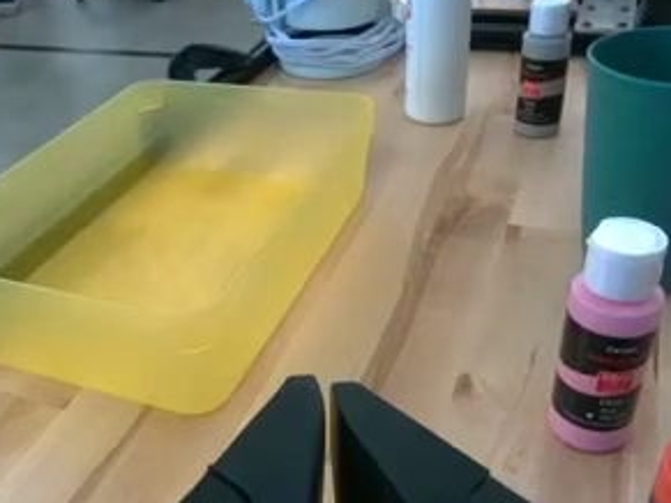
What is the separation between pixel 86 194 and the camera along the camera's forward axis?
497 mm

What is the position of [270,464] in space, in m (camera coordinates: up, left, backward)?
(-0.022, 0.007, -0.077)

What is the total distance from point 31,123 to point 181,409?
2454 mm

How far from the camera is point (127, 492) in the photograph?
316 millimetres

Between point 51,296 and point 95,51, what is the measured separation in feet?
9.741

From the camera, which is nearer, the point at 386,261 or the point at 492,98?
the point at 386,261

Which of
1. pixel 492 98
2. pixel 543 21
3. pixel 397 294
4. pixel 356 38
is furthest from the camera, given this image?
pixel 356 38

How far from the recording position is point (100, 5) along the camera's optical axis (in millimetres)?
3512

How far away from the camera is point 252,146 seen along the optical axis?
53.4 cm

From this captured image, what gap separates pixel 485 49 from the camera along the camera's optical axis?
2.478 ft

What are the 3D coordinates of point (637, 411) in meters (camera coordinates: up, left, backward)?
(-0.074, -0.136, -0.354)

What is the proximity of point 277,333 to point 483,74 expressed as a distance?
379mm

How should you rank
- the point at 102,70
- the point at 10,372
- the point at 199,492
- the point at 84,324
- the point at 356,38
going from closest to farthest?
1. the point at 199,492
2. the point at 84,324
3. the point at 10,372
4. the point at 356,38
5. the point at 102,70

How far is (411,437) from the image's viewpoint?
0.085m

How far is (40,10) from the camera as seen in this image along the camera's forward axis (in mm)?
3521

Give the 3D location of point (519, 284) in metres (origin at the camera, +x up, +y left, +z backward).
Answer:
(-0.019, -0.103, -0.435)

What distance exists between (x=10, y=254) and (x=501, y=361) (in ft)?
0.946

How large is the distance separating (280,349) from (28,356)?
131 millimetres

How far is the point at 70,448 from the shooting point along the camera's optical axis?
0.336m

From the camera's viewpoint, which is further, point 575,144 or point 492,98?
point 492,98

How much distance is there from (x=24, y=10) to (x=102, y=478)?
12.288ft

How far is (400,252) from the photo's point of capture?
46.6 centimetres

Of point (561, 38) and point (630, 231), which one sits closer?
point (630, 231)
